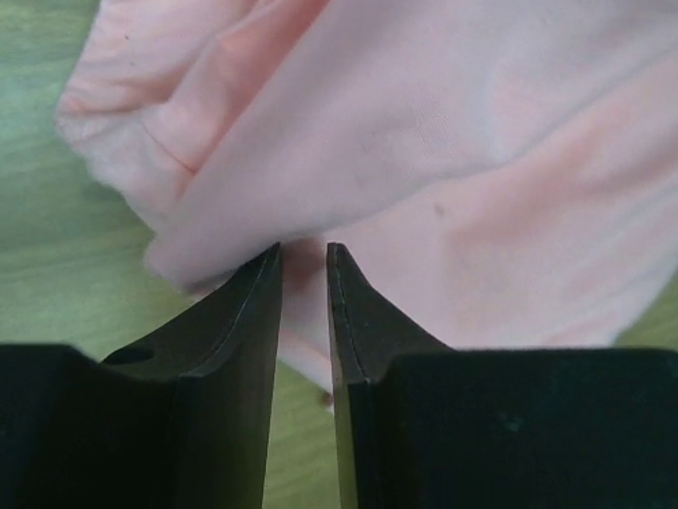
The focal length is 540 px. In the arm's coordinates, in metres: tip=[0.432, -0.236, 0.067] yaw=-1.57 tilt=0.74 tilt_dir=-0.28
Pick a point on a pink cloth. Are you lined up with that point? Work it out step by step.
Pink cloth: pixel (465, 68)
Spot straight below the gripper: (293, 242)
Error right in the picture ~ 0.062 m
Error up in the picture ~ 0.053 m
Picture right, in the arm's axes = (cos(yaw), sin(yaw)) = (cos(-1.57), sin(-1.57)) = (0.001, -1.000)
Picture up, in the arm's axes = (-sin(yaw), cos(yaw)) = (1.000, 0.001)
Move = error right * picture right + error up * picture up = 0.062 * (0.001, -1.000) + 0.053 * (1.000, 0.001) = (0.053, -0.062) m
Goal = tip + move = (0.432, -0.236) + (0.053, -0.062) = (0.485, -0.298) m
Length of the move = sqrt(0.053**2 + (-0.062)**2) = 0.082 m
Lined up (within 0.02 m)? 0.082 >= 0.02, so no
